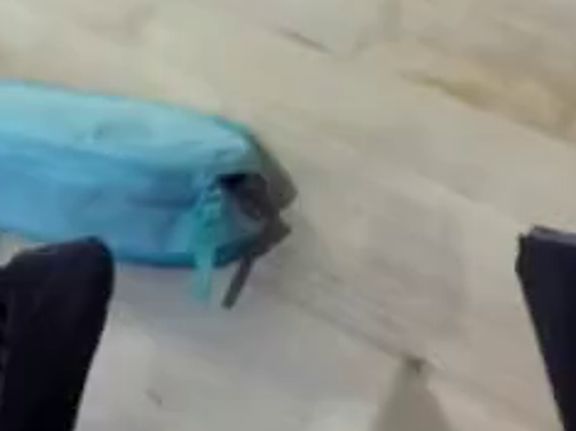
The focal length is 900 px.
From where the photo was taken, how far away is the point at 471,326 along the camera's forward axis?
44.0cm

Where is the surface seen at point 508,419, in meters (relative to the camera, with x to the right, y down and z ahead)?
(0.105, 0.097, 0.425)

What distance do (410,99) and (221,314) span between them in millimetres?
152

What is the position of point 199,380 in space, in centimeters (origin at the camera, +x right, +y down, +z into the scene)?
(-4.5, 8.6, 46.8)

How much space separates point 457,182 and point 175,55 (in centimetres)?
18.0

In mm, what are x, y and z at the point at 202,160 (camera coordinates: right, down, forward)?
(-39, -25, 411)

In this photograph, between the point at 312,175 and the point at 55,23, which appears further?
the point at 55,23

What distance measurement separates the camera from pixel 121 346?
19.02 inches

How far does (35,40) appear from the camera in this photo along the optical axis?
0.544 metres

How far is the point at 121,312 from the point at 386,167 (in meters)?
0.162

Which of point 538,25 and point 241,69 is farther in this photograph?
point 241,69

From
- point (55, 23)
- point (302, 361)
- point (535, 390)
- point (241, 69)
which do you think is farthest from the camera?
point (55, 23)

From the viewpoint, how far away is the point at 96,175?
41.4 cm

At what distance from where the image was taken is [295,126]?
0.488 meters

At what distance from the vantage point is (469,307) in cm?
44.2

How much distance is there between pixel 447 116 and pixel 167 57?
0.544 feet

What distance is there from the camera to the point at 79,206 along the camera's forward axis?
0.437 m

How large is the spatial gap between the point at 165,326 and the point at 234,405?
5.6cm

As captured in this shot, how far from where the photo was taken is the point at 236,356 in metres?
0.466

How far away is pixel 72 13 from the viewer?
1.780ft

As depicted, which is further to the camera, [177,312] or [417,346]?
[177,312]

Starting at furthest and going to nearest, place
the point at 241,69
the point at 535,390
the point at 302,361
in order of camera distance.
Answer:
the point at 241,69
the point at 302,361
the point at 535,390

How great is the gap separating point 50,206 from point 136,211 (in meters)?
0.045
